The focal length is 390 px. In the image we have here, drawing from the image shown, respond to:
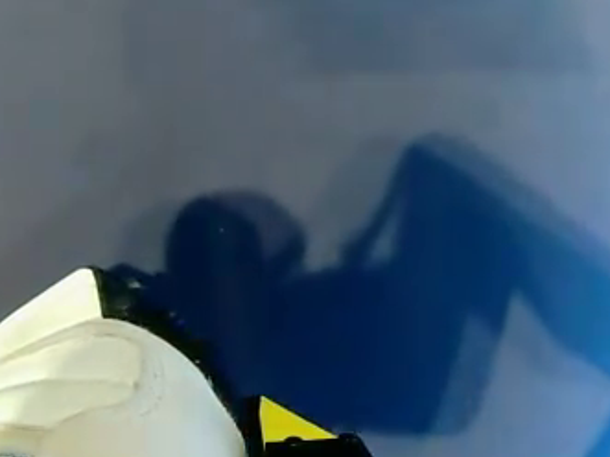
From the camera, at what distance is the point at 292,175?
0.655 feet

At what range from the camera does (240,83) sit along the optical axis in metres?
0.20

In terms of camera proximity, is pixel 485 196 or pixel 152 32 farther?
pixel 485 196

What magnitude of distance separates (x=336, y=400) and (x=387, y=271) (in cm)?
7.6

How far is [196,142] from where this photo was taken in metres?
0.19

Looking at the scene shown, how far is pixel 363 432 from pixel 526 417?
0.15 metres

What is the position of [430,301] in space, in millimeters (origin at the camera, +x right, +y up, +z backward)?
(75, -41, -218)

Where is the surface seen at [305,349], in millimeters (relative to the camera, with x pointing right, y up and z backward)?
(1, -62, -194)

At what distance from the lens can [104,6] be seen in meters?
0.18

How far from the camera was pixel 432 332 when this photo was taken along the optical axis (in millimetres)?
217

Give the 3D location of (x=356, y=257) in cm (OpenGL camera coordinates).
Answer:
(2.8, -1.5, -20.6)

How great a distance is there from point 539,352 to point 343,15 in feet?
0.89

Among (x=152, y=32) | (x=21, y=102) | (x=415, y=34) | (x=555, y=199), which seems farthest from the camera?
(x=555, y=199)

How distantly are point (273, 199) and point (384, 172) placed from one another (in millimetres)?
67

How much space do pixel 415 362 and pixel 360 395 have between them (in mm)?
39

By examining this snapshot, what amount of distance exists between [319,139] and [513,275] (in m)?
0.16

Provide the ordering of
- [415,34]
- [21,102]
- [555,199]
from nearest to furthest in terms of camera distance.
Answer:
[21,102], [415,34], [555,199]

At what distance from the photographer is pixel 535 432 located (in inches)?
9.60

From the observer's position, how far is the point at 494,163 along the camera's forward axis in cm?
24.4

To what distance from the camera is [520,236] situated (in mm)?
246

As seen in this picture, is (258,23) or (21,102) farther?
(258,23)

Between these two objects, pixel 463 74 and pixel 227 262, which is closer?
pixel 227 262

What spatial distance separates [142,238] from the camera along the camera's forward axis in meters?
0.17
